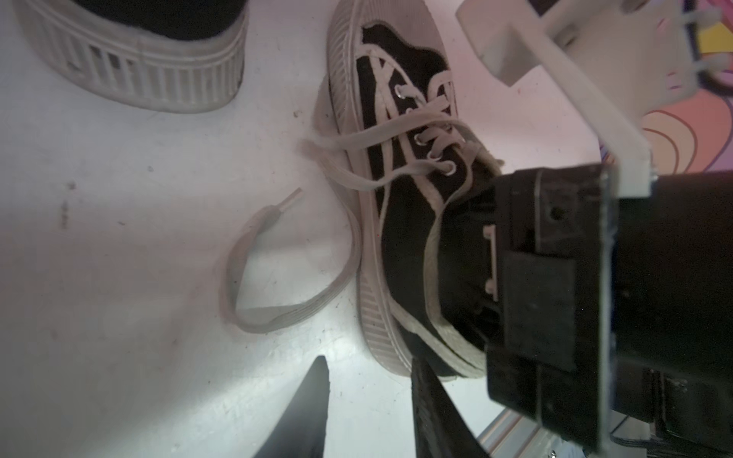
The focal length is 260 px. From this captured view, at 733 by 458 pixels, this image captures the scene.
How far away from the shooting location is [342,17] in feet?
0.535

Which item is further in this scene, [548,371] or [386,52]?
[386,52]

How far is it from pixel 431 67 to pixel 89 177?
0.648 ft

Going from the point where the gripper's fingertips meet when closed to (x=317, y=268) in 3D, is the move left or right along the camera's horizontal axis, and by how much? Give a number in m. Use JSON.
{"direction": "left", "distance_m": 0.030}

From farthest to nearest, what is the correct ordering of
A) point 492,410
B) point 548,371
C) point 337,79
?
point 492,410, point 337,79, point 548,371

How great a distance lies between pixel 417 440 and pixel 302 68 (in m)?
0.187

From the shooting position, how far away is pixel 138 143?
0.374 ft

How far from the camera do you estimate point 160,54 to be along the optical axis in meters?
0.086

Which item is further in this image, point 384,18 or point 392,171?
point 384,18

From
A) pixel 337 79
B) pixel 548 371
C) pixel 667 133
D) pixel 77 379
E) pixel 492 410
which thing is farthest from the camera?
pixel 667 133

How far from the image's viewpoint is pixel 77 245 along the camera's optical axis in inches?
3.98

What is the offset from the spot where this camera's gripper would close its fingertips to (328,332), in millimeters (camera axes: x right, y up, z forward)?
(-23, -11, 62)

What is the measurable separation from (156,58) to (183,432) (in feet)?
0.468

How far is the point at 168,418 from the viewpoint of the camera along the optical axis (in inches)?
4.41

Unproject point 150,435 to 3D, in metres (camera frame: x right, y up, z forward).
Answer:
(-0.092, -0.084, 0.108)

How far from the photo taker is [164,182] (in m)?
0.118

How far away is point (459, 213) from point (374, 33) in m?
0.122

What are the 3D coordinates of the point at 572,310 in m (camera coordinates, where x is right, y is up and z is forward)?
(0.054, -0.021, 0.067)

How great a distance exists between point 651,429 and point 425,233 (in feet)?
1.238

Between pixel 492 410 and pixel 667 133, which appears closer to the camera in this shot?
pixel 492 410

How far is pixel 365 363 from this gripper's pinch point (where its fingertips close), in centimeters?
8.3

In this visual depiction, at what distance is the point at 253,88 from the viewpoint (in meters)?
0.143

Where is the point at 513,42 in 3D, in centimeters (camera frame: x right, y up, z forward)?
(5.7, 6.7, 10.0)

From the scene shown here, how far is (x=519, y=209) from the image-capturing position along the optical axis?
0.077 metres

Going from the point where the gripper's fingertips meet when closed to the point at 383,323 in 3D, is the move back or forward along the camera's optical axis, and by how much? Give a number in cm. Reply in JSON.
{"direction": "forward", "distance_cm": 5.4}

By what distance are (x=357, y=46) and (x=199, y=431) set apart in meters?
0.205

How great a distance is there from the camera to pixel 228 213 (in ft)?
0.432
